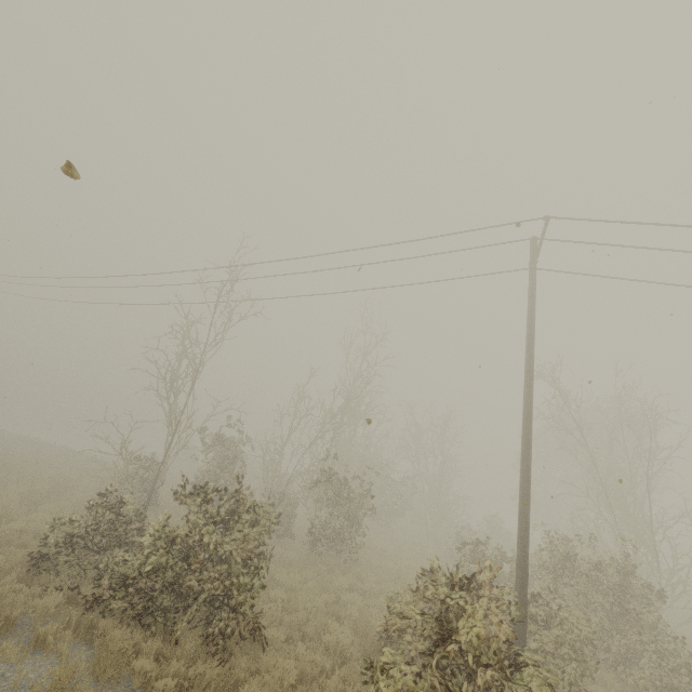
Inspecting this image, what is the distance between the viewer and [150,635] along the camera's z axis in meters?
7.17

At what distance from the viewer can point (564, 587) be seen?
10805mm

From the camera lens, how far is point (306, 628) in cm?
902

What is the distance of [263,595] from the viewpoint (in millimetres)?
10492

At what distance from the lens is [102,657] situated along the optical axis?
598cm

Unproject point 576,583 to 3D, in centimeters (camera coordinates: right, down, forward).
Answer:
(691, 711, 1036)

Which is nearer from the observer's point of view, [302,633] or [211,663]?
[211,663]

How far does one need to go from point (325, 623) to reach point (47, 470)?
19.5m

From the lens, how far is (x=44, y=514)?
40.2ft

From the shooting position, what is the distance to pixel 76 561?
33.4 ft

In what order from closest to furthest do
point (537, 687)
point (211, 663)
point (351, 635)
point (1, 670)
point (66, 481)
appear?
point (537, 687) < point (1, 670) < point (211, 663) < point (351, 635) < point (66, 481)

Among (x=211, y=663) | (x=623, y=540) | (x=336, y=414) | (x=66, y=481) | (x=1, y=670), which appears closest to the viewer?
(x=1, y=670)

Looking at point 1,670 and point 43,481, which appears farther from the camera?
point 43,481

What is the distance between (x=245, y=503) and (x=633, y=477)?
19.3m

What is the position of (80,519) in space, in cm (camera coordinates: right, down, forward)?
(-696, 455, 908)

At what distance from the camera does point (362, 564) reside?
15.4m

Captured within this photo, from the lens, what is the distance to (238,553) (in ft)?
25.5

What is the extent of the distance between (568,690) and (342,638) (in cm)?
475

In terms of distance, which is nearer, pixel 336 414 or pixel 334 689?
pixel 334 689

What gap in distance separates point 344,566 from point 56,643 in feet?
33.8

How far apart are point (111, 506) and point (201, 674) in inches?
189
